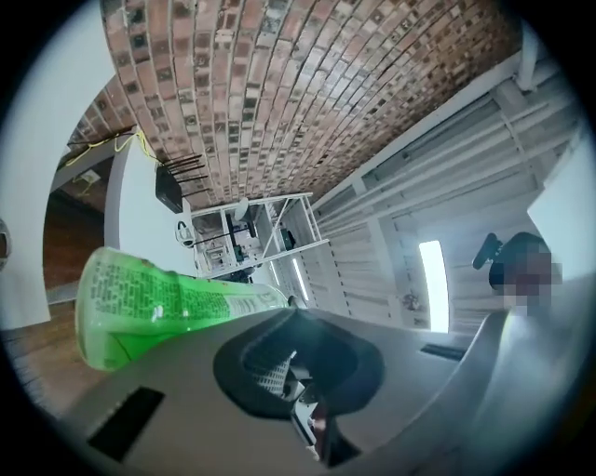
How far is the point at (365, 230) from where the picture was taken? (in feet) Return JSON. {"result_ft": 7.7}
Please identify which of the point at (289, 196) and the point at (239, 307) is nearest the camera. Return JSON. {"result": "point at (239, 307)"}
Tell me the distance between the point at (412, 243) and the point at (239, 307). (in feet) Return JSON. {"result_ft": 7.4}
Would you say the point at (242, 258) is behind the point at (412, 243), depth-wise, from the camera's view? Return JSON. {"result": false}
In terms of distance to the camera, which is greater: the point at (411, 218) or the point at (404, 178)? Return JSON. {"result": "point at (411, 218)"}
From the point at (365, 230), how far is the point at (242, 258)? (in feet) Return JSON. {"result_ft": 6.8}
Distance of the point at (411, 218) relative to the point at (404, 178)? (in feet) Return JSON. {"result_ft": 2.2}
